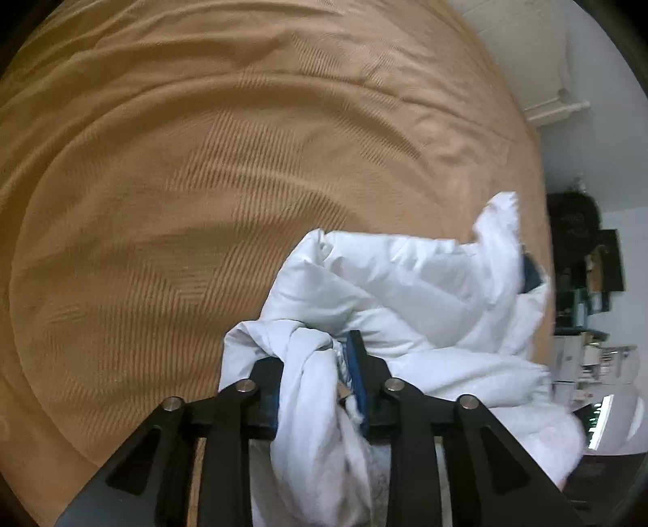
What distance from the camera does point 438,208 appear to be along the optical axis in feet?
0.68

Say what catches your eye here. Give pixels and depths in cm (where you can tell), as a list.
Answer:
- white wall (603, 152)
- tan bedspread (183, 170): 10.8 cm
- white puffy jacket (409, 279): 12.0 cm

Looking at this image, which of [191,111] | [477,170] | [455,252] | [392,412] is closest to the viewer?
[392,412]

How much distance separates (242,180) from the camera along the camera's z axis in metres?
0.12

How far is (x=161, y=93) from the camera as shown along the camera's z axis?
9.6cm

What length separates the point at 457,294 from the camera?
5.46 inches

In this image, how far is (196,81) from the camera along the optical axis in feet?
0.35

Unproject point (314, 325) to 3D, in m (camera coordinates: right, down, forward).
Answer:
(-0.003, 0.025, 0.115)

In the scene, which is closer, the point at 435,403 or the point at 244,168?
the point at 435,403

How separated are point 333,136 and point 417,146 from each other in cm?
10.2

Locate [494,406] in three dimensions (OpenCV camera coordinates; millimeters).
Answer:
(111, 86, 112)

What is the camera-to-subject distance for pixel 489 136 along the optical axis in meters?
0.31

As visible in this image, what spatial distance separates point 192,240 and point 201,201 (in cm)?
2.1

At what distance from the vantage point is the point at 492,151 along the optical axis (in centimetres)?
30.4

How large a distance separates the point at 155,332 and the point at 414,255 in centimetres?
13.5

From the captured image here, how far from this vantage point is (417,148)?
20.6cm

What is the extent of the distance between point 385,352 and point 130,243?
0.13 metres

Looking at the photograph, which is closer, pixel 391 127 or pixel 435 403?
pixel 435 403
